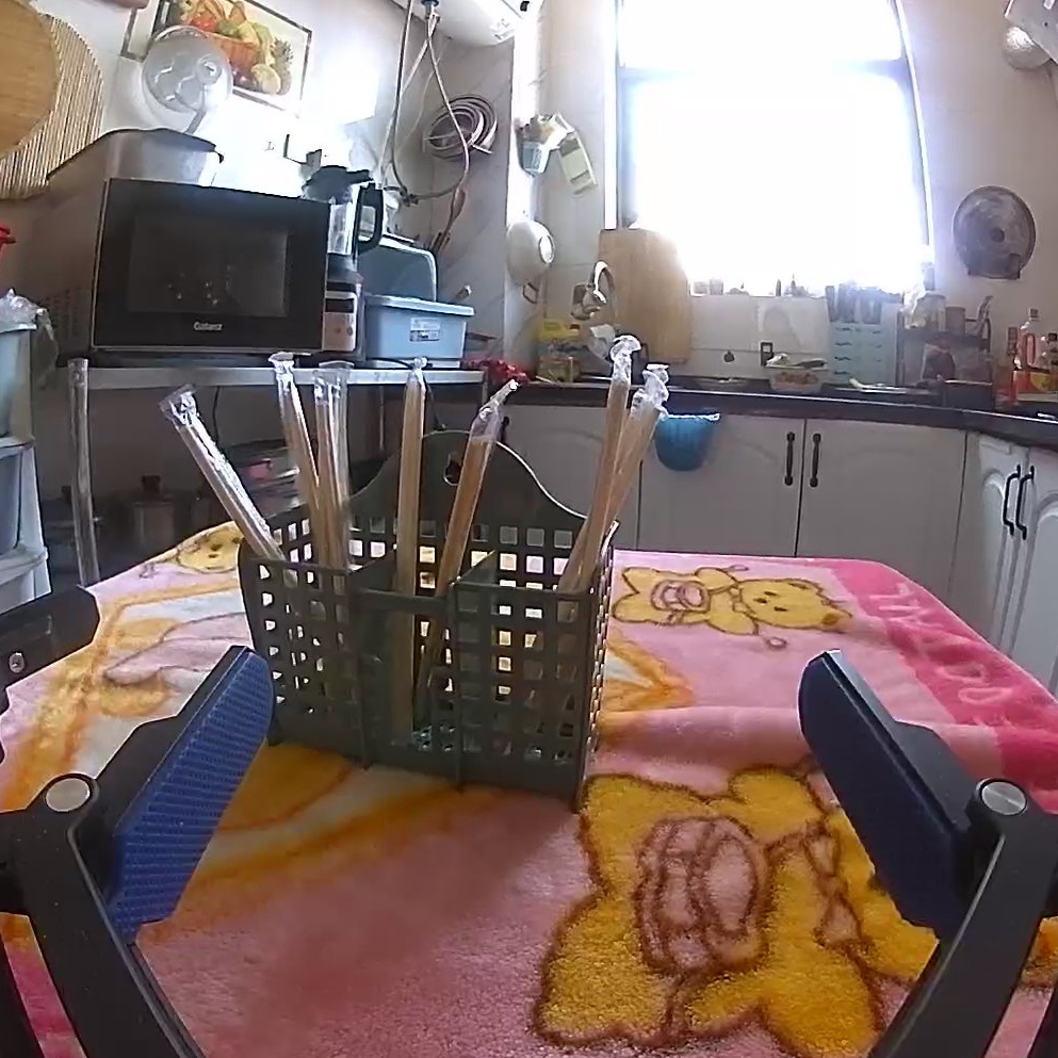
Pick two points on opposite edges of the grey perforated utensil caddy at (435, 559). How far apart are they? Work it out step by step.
True span ≈ 17.6 cm
Edge pixels: (393, 766), (461, 432)
Span in pixels = sqrt((461 - 393)^2 + (766 - 432)^2) = 341 px
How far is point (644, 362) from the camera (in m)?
2.144
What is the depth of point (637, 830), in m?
0.257
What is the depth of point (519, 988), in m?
0.167
